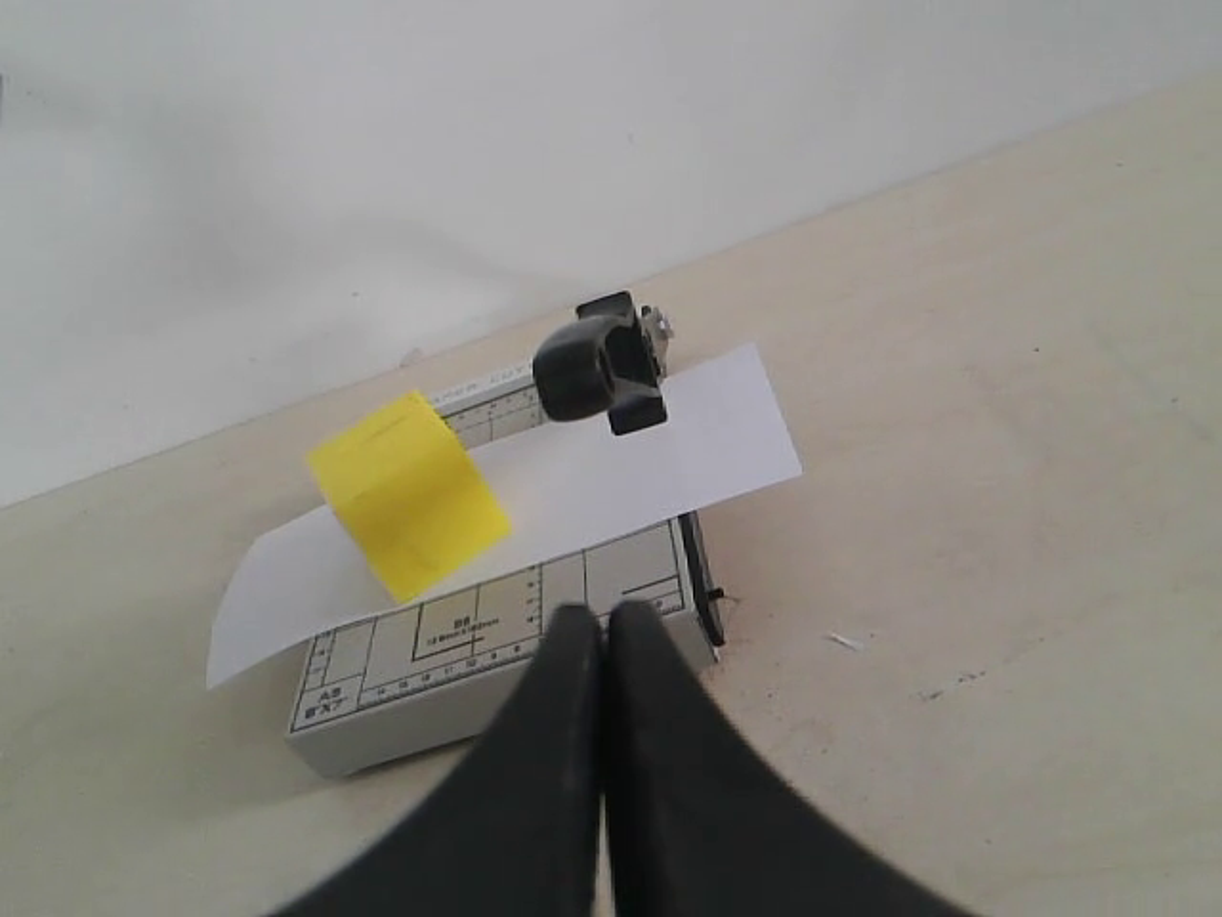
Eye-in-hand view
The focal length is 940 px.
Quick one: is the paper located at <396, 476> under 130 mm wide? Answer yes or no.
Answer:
Yes.
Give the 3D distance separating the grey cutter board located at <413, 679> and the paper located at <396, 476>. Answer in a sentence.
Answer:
In the real scene, the grey cutter board located at <413, 679> and the paper located at <396, 476> are separated by 83 mm, point to point.
